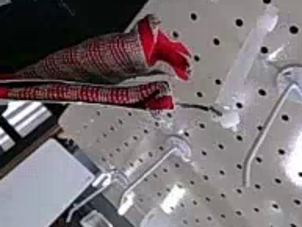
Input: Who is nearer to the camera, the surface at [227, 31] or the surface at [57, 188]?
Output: The surface at [227, 31] is closer to the camera.
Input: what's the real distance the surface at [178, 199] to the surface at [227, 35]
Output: They're about 10.8 inches apart.
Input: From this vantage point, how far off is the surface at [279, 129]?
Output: 11.9 inches or so.
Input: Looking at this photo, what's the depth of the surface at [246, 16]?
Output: 10.1 inches or so.
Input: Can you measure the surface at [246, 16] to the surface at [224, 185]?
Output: Straight line: 8.3 inches.
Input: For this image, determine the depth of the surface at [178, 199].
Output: About 18.8 inches from the camera.
